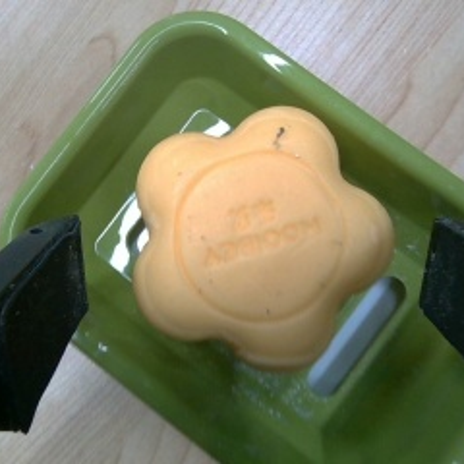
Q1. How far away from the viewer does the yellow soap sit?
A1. 9.3 cm

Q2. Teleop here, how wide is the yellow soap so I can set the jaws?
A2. 5.6 cm

